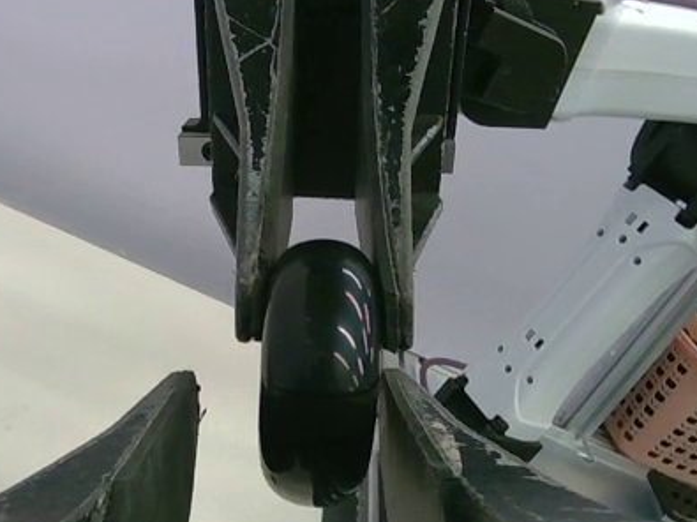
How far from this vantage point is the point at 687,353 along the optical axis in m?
0.85

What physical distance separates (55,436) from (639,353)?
665 millimetres

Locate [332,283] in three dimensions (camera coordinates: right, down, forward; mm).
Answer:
(-3, 4, 126)

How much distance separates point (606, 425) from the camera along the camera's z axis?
0.92 metres

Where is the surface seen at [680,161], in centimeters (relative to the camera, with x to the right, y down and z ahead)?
(21.0, -6.3, 45.5)

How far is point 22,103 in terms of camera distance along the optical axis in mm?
757

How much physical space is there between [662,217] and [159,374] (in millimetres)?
425

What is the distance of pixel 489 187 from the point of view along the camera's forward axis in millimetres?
795

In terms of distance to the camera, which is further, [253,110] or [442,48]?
[442,48]

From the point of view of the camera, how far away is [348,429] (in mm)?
119

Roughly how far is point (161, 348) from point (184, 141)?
482mm

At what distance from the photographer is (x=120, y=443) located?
0.10 metres

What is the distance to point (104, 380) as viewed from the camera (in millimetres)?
573

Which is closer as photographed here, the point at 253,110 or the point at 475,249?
the point at 253,110

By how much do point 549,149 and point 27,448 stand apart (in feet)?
1.97

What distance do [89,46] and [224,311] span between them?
1.056ft

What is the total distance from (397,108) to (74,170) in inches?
28.51

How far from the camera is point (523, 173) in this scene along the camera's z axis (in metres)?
0.79

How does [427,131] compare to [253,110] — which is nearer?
[253,110]

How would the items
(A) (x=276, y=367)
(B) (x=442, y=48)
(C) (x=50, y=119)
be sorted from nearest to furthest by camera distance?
(A) (x=276, y=367) → (B) (x=442, y=48) → (C) (x=50, y=119)

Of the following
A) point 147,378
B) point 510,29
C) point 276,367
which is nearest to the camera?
point 276,367

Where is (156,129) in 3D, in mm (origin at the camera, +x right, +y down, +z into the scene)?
(-217, -148, 768)

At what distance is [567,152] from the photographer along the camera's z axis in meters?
0.78
